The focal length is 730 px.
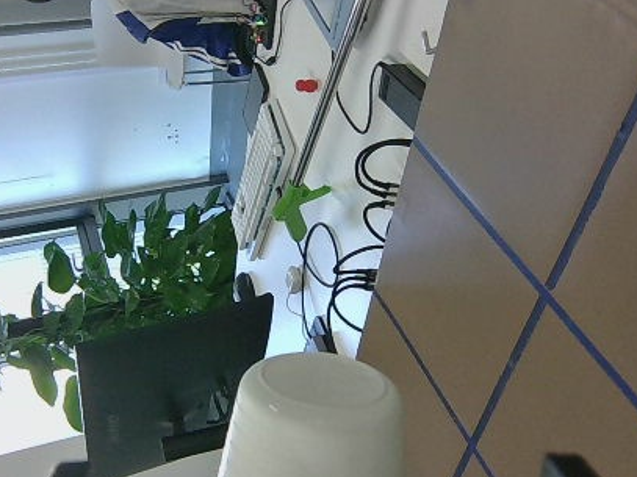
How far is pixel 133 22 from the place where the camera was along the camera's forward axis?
1619mm

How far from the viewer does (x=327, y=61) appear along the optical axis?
113.1 cm

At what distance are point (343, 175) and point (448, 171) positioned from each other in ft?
1.37

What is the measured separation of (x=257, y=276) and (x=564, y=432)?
108.3cm

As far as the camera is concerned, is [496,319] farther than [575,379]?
Yes

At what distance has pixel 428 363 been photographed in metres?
0.87

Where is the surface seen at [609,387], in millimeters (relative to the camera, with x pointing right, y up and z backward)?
(230, -117, -602)

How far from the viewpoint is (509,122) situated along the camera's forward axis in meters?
0.65

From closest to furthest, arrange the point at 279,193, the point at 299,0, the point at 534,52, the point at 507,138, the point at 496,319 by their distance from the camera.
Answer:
the point at 534,52 < the point at 507,138 < the point at 496,319 < the point at 299,0 < the point at 279,193

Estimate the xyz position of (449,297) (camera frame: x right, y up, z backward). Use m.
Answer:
(0.139, -0.063, -0.794)

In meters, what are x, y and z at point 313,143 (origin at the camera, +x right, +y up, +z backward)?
(-0.007, 0.140, -1.064)

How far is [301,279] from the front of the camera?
1.41m

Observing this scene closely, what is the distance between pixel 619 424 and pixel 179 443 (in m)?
0.86

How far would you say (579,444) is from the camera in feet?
2.13

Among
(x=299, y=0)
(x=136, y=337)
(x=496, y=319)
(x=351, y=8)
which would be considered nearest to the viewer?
(x=496, y=319)

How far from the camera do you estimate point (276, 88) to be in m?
1.36

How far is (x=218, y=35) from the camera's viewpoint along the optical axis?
1679 millimetres

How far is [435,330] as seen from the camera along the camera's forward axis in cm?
83.5

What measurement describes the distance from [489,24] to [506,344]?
300 millimetres

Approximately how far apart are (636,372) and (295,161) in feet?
2.81

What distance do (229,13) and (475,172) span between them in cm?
106.1

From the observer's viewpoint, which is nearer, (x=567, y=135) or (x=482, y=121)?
(x=567, y=135)

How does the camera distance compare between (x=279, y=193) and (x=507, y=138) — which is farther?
(x=279, y=193)
